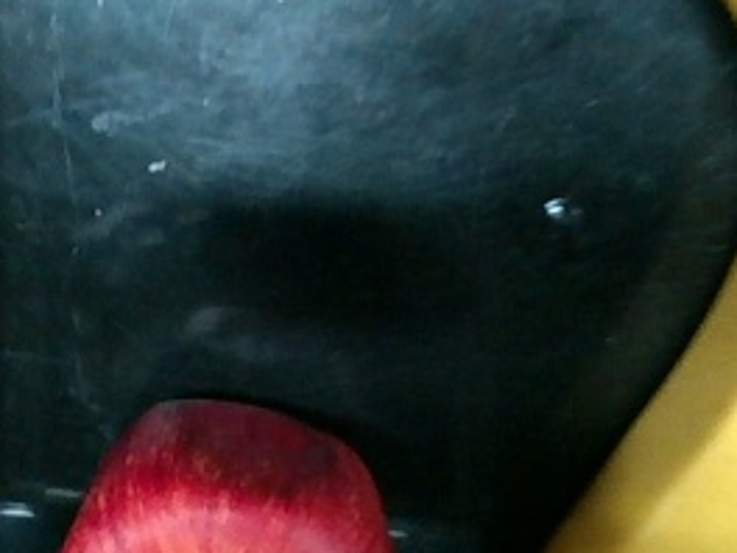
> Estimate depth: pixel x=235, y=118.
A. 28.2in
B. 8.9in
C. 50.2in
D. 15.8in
B. 8.9in
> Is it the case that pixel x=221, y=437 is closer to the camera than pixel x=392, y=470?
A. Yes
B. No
A. Yes
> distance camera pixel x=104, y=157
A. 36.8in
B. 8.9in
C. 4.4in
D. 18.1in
B. 8.9in
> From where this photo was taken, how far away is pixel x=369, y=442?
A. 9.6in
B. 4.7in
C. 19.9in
A. 9.6in
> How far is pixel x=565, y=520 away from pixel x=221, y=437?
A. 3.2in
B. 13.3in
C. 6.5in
A. 3.2in
